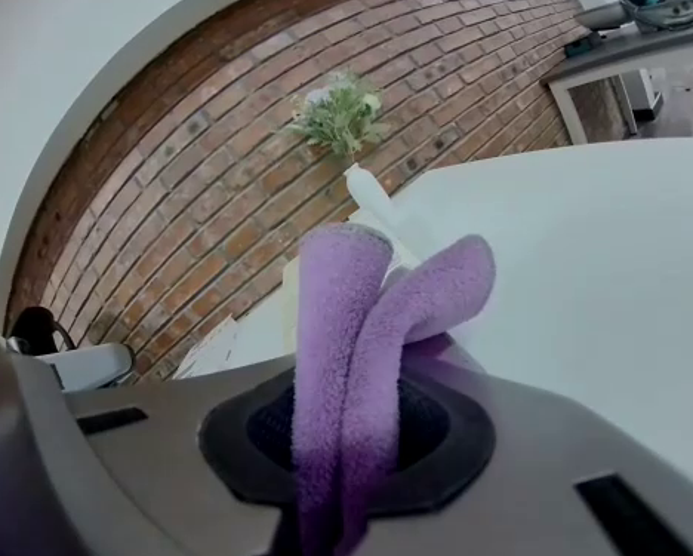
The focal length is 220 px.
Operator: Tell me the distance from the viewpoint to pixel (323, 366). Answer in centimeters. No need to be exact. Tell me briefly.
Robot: 7 centimetres or so.
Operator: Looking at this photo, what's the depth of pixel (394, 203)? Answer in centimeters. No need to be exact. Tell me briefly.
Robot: About 49 centimetres from the camera.
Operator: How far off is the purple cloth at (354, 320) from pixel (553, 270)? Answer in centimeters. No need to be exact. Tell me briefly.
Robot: I'd say 14 centimetres.
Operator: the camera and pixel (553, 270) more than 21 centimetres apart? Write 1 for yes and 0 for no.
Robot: 0
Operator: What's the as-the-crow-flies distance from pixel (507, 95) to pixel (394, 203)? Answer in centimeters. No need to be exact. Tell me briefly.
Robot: Around 62 centimetres.
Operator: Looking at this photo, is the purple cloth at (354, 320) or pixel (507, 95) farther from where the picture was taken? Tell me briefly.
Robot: Pixel (507, 95) is the more distant one.
